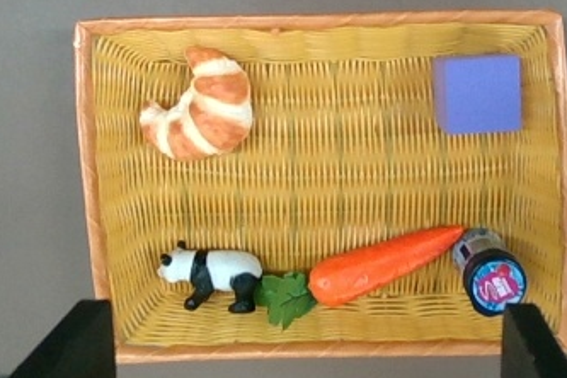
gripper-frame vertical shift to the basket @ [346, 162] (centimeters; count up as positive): -3.8
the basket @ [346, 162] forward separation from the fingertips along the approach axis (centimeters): 42.7
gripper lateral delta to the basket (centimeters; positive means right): 0.7
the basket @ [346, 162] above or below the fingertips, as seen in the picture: above
